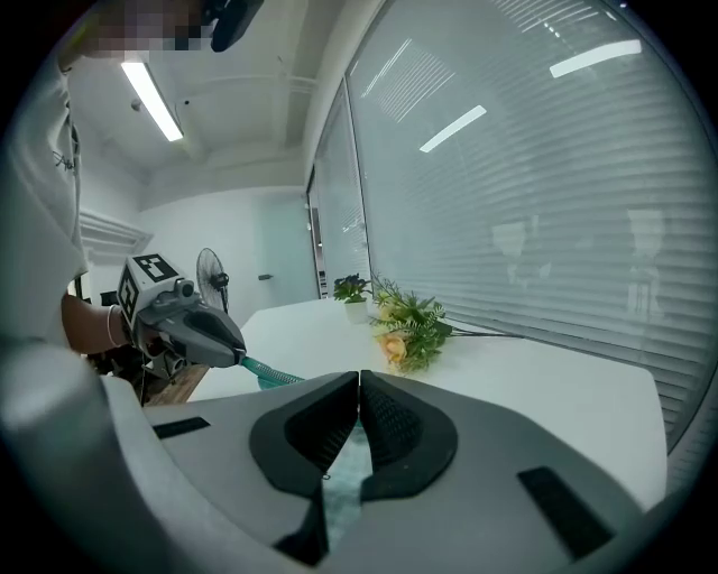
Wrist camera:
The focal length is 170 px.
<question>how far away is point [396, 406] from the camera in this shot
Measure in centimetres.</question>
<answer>6.5 cm.</answer>
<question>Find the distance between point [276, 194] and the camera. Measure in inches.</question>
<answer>91.4 in.</answer>
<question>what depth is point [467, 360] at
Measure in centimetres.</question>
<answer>24.3 cm.</answer>
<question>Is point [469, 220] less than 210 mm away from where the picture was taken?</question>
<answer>No.</answer>
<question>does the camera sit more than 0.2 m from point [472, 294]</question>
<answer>Yes.</answer>
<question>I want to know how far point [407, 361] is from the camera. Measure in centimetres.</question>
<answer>22.9 cm.</answer>
